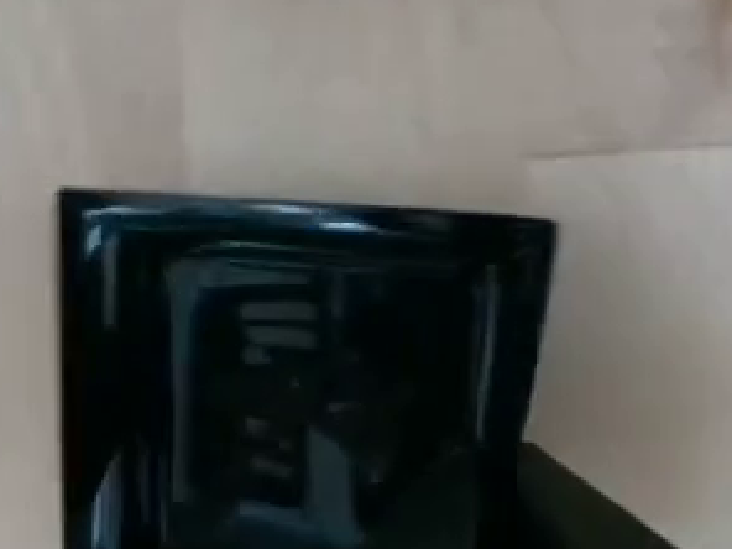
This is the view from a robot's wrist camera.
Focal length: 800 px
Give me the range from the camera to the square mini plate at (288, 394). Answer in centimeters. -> 10.7 centimeters.
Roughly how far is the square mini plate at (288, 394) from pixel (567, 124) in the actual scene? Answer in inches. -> 2.0 inches.
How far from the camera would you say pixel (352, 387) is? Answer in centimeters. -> 10.6 centimeters.
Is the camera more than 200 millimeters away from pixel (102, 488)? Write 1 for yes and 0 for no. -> 0
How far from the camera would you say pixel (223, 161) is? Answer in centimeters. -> 11.7 centimeters.
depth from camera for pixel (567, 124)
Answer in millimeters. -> 108 millimeters.
